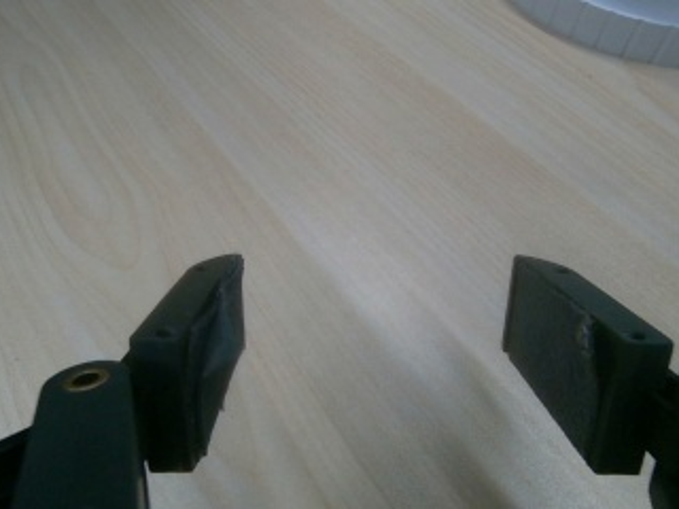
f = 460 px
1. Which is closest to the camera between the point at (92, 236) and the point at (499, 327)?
the point at (499, 327)
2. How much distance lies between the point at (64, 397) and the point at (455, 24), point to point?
19.3 centimetres
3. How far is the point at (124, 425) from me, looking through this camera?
5.4 centimetres
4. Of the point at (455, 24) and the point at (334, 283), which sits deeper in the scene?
the point at (455, 24)
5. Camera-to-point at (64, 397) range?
5.9 centimetres
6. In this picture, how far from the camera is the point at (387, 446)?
11.8 centimetres
